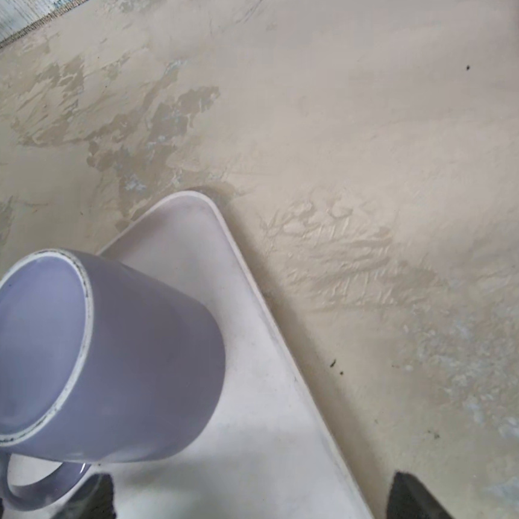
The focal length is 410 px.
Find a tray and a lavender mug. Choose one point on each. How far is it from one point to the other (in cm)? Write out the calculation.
Tray: pixel (255, 498), depth ~ 18.7 cm
Lavender mug: pixel (95, 355), depth ~ 14.6 cm
Difference in the image plane ~ 9.0 cm
Depth difference = 18.7 - 14.6 = 4.1 cm
Straight-line distance = sqrt(difference in the image plane**2 + depth difference**2) = sqrt(9.0**2 + 4.1**2) = 9.9 cm
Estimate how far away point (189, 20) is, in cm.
34.1
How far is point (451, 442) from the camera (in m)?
0.164
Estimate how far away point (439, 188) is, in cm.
20.0
